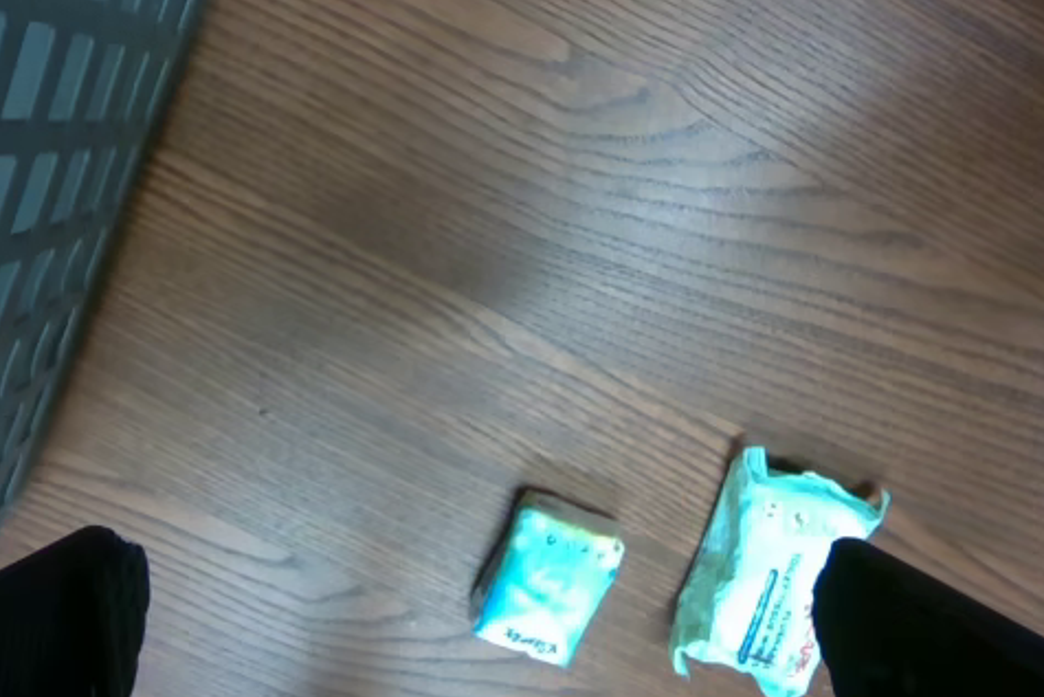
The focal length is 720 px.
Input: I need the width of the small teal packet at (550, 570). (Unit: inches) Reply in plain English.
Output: My estimate is 2.1 inches.
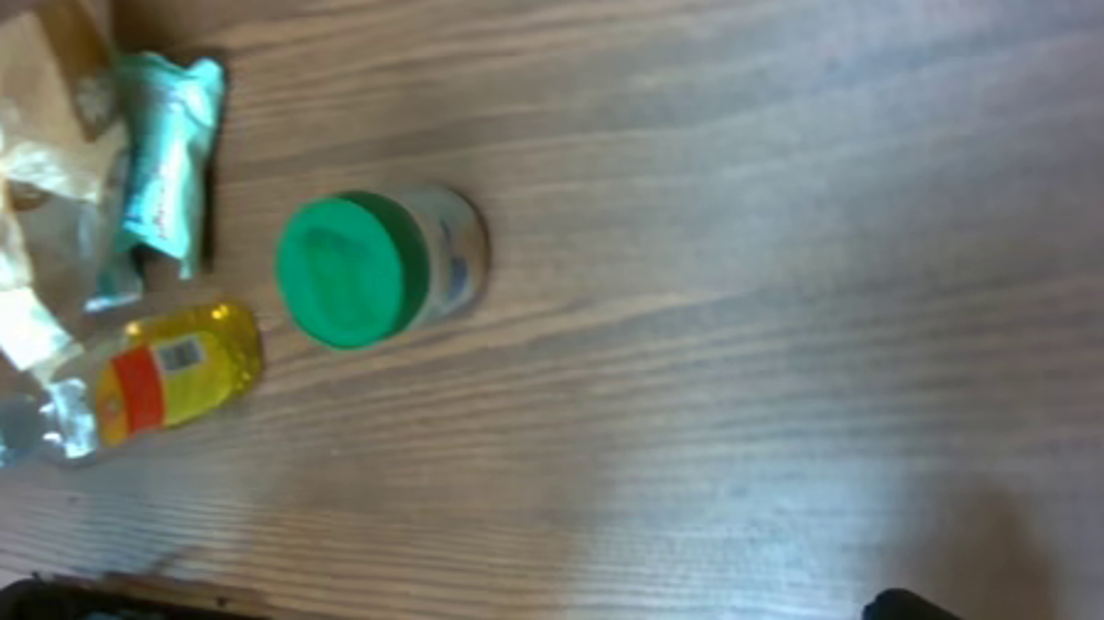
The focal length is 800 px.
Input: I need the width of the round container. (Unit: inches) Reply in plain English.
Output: My estimate is 2.3 inches.
